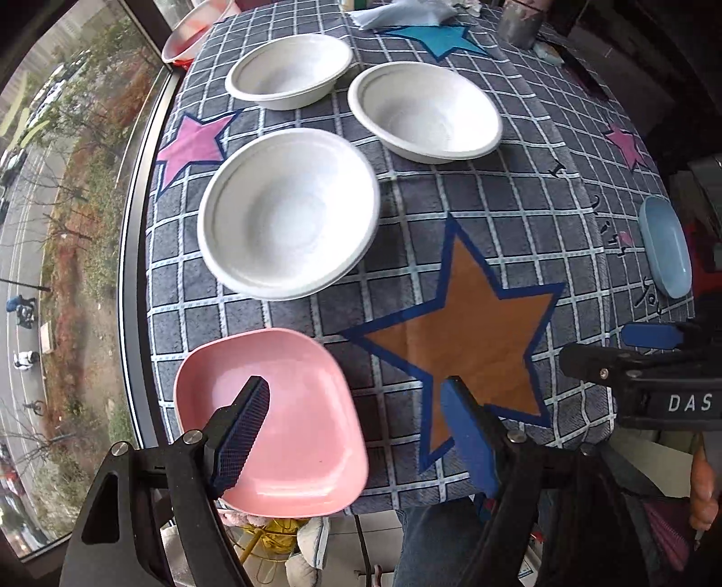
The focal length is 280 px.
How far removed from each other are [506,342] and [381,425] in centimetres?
13.7

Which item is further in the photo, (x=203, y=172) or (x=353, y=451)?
(x=203, y=172)

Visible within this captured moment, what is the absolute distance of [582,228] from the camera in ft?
0.778

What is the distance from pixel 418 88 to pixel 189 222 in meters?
0.280

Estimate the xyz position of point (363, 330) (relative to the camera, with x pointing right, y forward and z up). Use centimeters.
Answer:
(0.7, 23.3, -2.0)

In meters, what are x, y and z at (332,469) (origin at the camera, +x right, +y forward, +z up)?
(-0.019, 0.212, -0.141)

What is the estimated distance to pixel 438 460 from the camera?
22.0 centimetres

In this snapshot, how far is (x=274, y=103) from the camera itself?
0.766 feet

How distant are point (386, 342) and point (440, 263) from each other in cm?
8.5

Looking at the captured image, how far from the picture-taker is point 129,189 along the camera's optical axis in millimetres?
613

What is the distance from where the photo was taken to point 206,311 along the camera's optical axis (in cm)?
23.0

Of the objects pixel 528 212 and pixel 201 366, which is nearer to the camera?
pixel 201 366

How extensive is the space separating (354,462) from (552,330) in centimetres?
22.9

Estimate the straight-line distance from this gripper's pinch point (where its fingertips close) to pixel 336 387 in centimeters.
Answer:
8.8

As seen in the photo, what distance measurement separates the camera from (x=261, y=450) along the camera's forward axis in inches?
8.58

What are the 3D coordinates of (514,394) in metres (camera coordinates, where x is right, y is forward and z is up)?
(0.153, 0.225, -0.083)

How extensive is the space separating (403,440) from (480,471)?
0.174m

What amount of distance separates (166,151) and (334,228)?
0.253 m

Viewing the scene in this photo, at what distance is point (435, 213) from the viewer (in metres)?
0.241

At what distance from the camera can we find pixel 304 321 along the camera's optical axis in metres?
0.234

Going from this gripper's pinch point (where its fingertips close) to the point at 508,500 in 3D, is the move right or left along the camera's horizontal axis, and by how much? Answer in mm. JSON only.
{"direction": "right", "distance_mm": 34}

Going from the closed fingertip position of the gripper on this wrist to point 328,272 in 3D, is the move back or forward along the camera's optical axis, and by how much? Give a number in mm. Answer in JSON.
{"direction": "forward", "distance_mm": 66}

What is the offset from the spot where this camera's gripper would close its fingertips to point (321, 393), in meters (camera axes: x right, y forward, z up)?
(-0.027, 0.089, -0.036)

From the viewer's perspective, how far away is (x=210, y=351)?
200mm
